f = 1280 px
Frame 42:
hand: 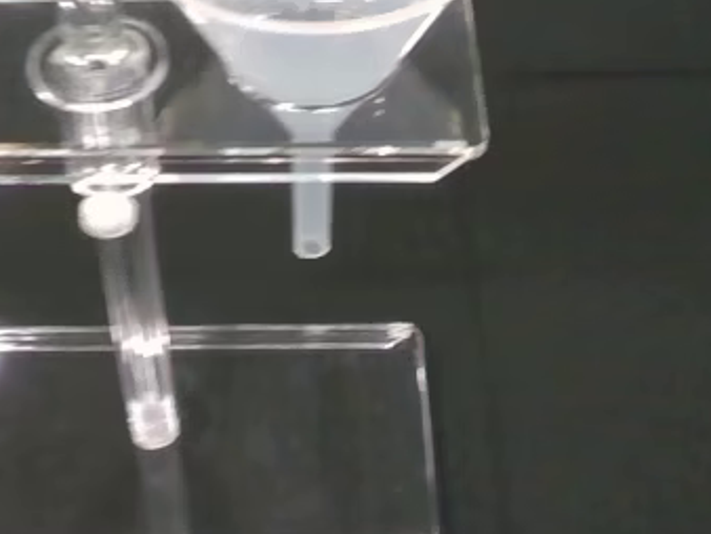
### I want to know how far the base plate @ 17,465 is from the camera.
Roughly 45.9 centimeters.

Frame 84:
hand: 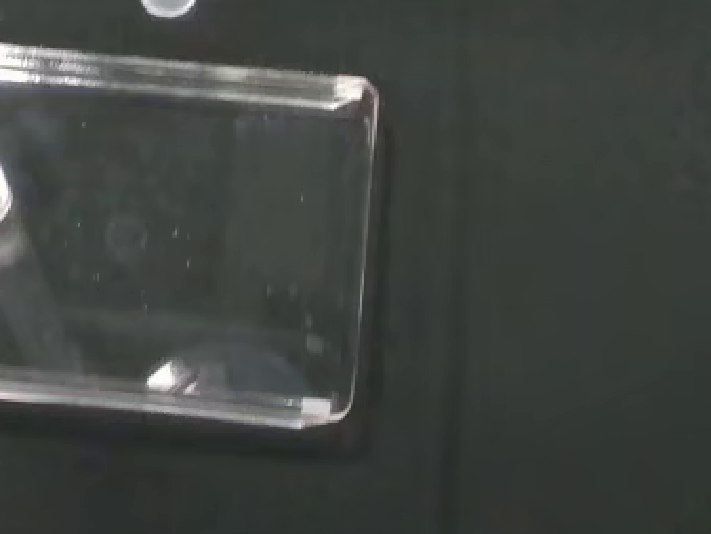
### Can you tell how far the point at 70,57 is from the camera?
Roughly 34.8 centimeters.

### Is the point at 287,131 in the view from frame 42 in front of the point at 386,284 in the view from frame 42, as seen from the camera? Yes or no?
Yes.

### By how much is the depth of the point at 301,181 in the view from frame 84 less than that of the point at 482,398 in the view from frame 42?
15.1 centimeters.

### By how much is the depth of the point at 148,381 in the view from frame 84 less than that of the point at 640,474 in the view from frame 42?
15.8 centimeters.

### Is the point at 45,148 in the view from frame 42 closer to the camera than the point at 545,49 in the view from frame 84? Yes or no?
Yes.

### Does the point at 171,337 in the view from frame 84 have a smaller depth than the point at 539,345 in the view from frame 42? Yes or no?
Yes.

